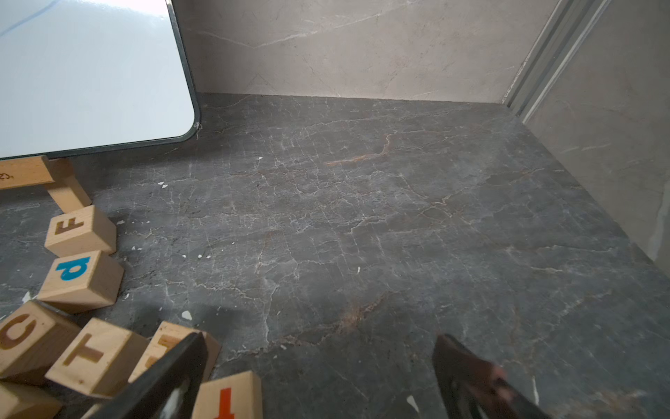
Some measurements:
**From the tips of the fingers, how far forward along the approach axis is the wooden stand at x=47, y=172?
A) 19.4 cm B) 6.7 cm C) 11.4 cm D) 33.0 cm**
C

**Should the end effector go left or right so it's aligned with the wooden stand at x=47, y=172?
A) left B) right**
A

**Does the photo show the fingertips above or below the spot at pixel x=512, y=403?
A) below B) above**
B

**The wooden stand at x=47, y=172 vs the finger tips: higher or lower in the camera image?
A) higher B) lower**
A

